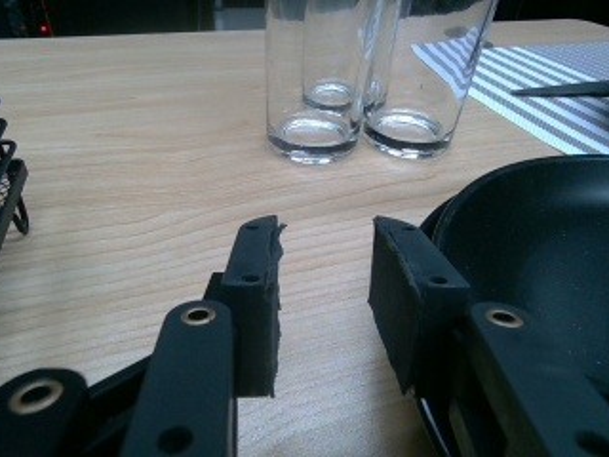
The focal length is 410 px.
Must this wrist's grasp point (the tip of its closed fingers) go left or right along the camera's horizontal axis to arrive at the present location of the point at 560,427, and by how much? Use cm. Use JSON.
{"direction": "right", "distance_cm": 2.2}

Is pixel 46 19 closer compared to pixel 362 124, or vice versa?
pixel 362 124

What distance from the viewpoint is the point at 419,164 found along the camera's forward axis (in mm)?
255

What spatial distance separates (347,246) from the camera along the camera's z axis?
0.19 metres

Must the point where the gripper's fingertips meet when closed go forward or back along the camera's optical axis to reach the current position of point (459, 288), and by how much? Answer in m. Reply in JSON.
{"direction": "back", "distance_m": 0.047}

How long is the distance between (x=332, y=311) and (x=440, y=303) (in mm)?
96

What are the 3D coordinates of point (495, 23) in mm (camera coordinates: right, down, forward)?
(257, -276, 565)

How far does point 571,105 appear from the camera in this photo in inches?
13.56

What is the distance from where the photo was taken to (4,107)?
281mm

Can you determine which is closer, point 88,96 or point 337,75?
point 337,75

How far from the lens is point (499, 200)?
17.5 cm

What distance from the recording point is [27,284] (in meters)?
0.16

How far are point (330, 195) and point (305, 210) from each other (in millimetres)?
19

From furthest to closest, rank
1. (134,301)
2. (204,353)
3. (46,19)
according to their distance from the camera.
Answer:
(46,19), (134,301), (204,353)

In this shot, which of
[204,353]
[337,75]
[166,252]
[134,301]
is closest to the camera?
[204,353]

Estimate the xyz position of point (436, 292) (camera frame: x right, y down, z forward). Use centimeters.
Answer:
(2.1, 1.0, 6.8)

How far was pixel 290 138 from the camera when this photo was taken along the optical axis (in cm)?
23.8

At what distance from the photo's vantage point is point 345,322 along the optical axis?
158 millimetres

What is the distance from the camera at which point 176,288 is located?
0.541ft

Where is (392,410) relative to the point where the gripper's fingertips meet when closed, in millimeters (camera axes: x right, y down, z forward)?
(24, 50, 19)

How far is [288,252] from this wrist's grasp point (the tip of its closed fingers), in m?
0.07

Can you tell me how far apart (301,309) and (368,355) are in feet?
0.10

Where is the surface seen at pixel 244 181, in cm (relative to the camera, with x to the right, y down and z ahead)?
(-3.4, -2.6, 22.8)

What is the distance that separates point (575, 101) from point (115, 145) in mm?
362

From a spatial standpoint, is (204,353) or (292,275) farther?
(292,275)
